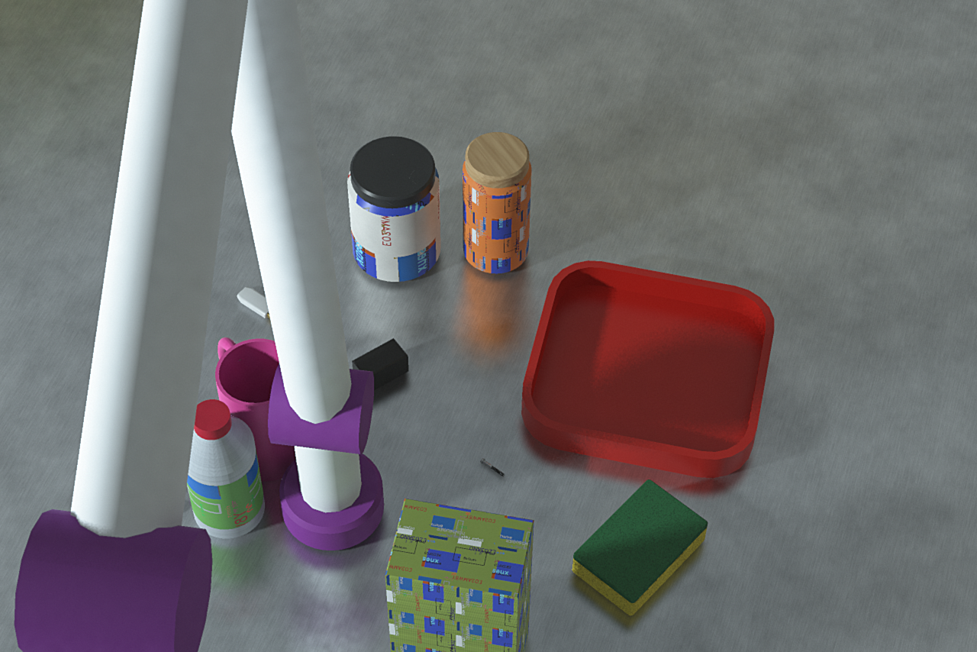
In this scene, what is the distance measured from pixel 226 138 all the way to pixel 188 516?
29.39 inches

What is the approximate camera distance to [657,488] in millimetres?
1578

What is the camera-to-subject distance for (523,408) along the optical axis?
1.635 meters

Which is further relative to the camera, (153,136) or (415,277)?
(415,277)

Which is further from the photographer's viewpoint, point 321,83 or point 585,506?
point 321,83

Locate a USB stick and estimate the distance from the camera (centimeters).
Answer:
[254,301], 171.6 centimeters

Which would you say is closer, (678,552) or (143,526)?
(143,526)

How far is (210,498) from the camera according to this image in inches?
60.14

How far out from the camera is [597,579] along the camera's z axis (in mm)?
1535

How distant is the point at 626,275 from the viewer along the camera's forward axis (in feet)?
5.629

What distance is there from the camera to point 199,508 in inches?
61.09

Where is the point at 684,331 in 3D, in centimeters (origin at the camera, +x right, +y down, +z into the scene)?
(17.6, 0.5, 170.5)

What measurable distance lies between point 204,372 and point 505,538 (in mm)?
418

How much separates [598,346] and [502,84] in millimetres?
335

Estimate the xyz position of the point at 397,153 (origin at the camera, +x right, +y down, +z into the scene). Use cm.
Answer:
(-8.0, -15.2, 167.6)

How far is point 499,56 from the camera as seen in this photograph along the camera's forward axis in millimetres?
1913

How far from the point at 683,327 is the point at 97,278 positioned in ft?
1.761

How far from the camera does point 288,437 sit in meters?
1.455
